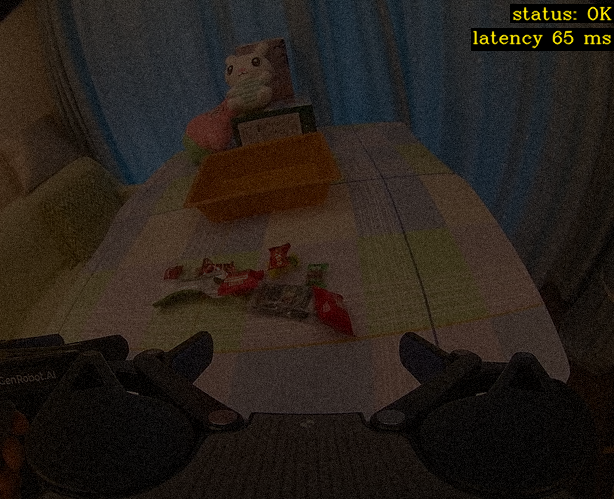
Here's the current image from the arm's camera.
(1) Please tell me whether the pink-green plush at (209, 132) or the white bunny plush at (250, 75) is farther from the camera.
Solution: pink-green plush
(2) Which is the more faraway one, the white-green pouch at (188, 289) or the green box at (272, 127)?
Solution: green box
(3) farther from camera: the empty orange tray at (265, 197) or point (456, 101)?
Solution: point (456, 101)
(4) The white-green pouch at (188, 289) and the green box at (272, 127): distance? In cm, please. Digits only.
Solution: 46.2
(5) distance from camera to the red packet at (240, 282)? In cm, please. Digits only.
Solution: 34.1
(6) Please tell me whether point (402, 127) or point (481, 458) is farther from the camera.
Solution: point (402, 127)
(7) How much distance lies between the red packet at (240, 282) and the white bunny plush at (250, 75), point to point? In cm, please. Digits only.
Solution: 54.4
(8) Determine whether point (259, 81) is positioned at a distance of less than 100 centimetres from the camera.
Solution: Yes.
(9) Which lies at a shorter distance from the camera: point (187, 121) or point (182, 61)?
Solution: point (182, 61)
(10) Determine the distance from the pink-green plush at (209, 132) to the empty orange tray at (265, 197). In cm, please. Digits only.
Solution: 37.8
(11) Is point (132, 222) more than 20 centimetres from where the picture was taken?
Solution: Yes.
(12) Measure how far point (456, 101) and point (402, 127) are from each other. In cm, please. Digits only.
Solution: 23.3
